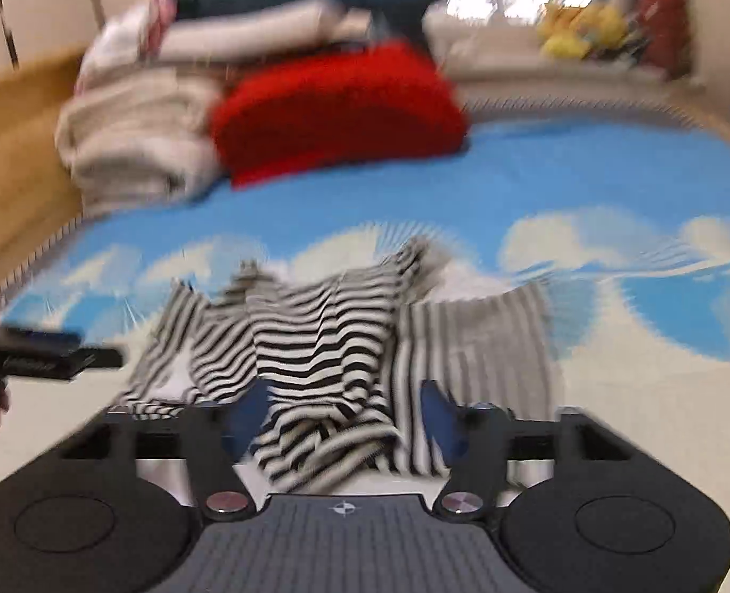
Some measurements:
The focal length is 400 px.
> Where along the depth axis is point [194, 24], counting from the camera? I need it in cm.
About 83.3 cm from the camera.
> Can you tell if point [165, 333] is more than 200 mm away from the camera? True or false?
True
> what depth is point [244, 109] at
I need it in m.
0.782 m or so.
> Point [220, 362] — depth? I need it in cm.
Its depth is about 37.8 cm.
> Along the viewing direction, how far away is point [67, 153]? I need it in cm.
Approximately 96.4 cm.
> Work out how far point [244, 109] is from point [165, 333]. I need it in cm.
Just about 57.4 cm.
